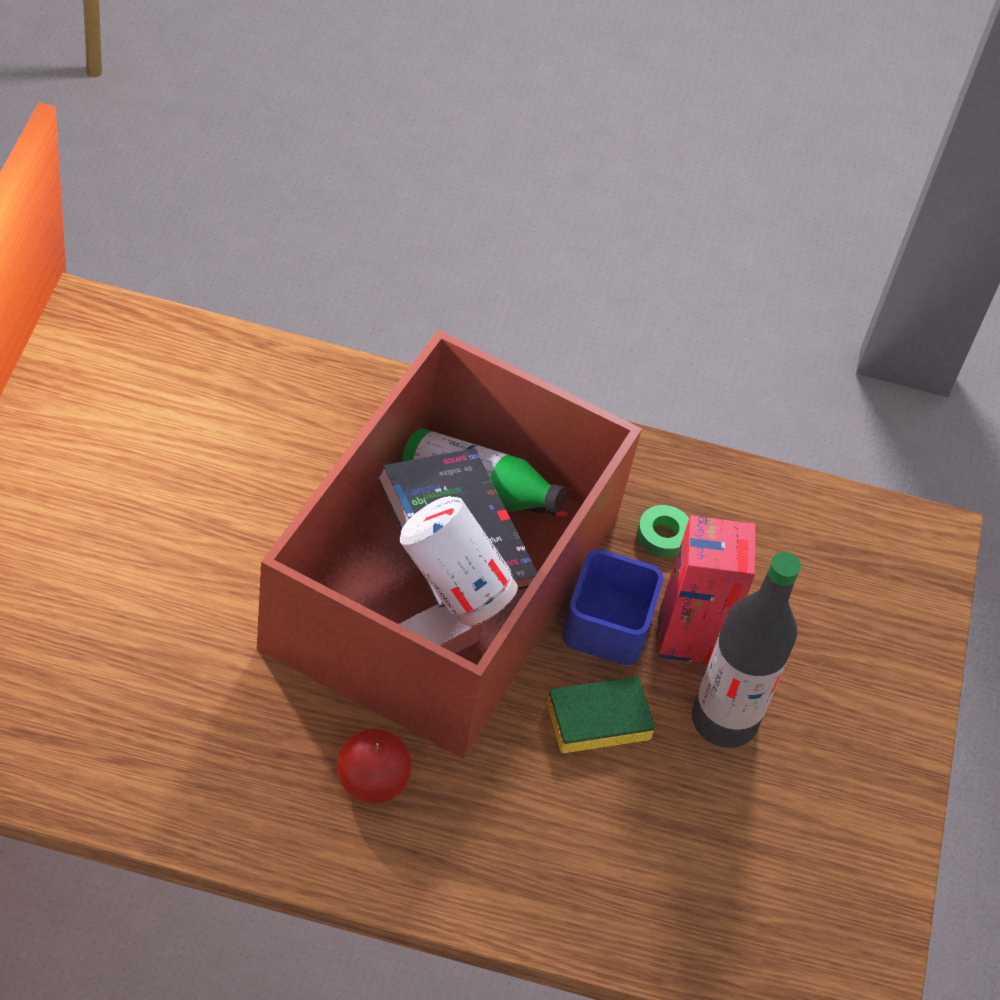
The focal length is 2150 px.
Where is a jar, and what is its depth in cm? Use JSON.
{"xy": [459, 560], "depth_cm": 221.7}
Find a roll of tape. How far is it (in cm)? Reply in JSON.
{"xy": [653, 538], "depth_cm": 249.0}
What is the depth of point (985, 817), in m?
3.211
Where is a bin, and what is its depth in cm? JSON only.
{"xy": [612, 607], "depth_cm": 244.6}
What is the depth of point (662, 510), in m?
2.516
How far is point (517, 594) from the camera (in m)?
2.441
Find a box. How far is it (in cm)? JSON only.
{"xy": [705, 586], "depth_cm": 229.7}
